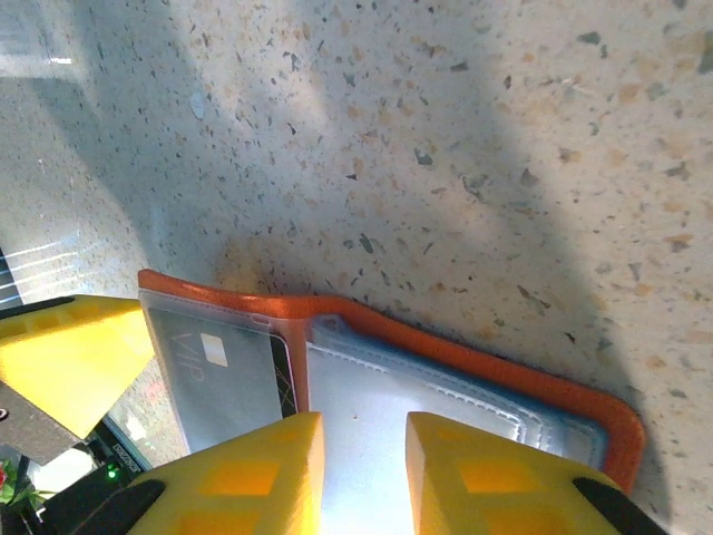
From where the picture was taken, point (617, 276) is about 2.8 in away.
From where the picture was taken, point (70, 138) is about 8.4 in away.
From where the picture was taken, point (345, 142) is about 3.9 in away.
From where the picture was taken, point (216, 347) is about 5.2 in away.
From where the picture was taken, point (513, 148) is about 2.9 in away.
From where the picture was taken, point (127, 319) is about 6.7 in away.
